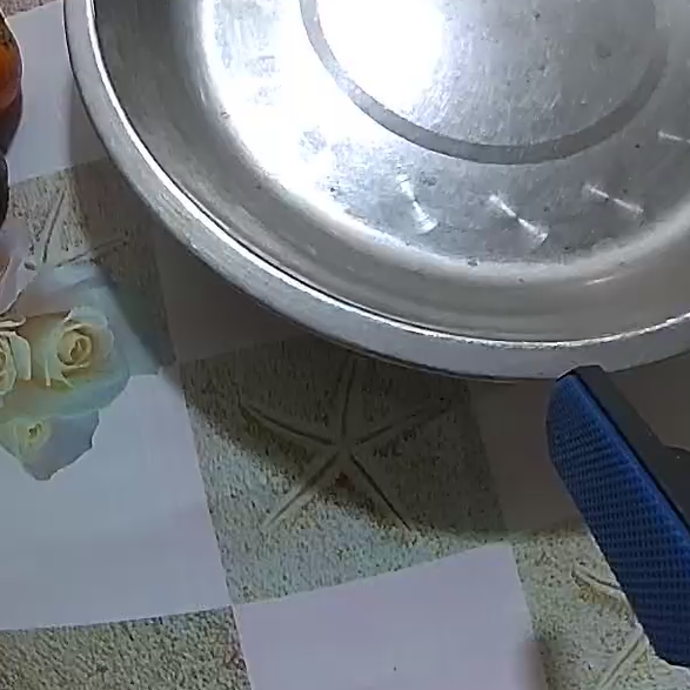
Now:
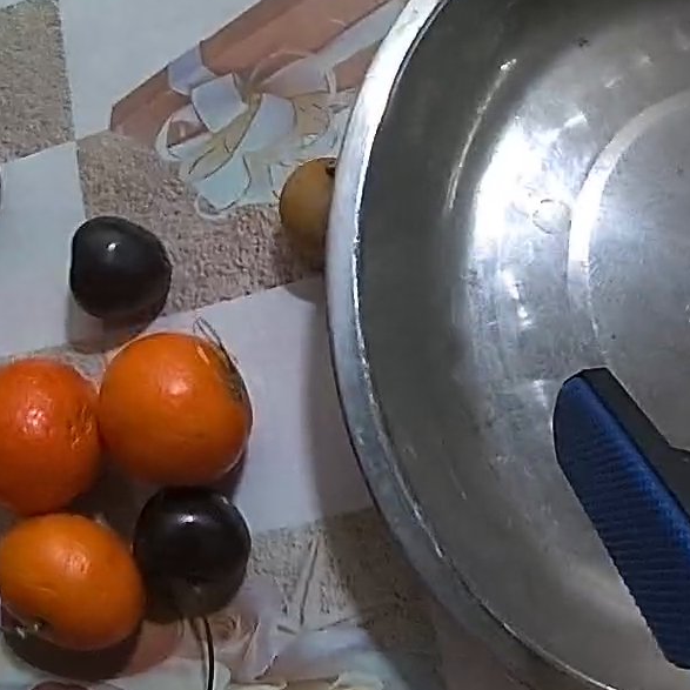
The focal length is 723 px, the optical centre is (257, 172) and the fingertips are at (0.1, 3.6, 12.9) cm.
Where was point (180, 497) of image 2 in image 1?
out of view
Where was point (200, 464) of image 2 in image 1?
out of view
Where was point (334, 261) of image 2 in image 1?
out of view
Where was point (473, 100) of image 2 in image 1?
out of view
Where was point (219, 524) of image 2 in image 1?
out of view
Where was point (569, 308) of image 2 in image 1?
[302, 10]
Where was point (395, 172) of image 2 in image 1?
out of view
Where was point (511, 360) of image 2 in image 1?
[243, 43]
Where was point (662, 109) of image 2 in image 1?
out of view
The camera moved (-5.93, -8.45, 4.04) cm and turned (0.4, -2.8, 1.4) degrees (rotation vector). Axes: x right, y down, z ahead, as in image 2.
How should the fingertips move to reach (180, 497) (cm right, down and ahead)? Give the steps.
In image 1: out of view, so can't triangulate
Depth ≈ 15.5 cm
Right of the camera ≈ -1.8 cm
Down from the camera ≈ 7.6 cm
From the fingertips = (right, down, depth) − fingertips = (-1.8, 7.6, 15.5) − (0.1, 3.6, 12.9) = (-1.9, 4.0, 2.6) cm
Between the fingers? no
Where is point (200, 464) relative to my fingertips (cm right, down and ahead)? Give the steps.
In image 1: out of view, so can't triangulate
Depth ≈ 15.1 cm
Right of the camera ≈ -1.3 cm
Down from the camera ≈ 6.5 cm
From the fingertips = (right, down, depth) − fingertips = (-1.3, 6.5, 15.1) − (0.1, 3.6, 12.9) = (-1.4, 2.9, 2.2) cm
Between the fingers? no
